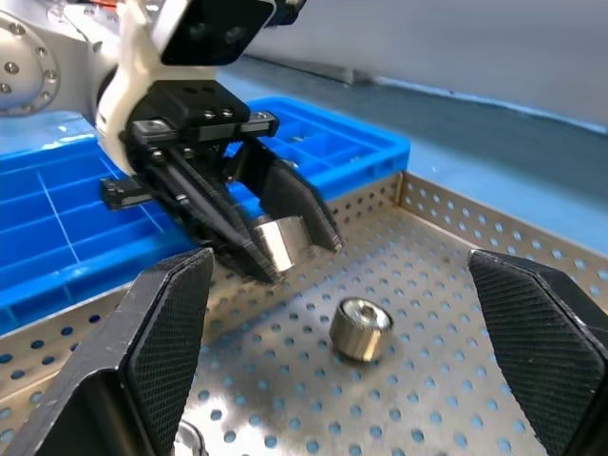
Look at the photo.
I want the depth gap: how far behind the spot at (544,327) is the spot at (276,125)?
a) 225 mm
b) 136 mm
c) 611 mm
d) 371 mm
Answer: b
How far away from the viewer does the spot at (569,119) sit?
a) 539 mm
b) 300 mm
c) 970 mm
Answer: a
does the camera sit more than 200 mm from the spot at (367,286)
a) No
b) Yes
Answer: b
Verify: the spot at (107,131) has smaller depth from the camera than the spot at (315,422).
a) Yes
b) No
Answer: a
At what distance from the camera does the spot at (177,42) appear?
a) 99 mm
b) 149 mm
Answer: b
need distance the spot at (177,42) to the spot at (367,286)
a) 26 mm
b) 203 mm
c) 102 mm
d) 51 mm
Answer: b
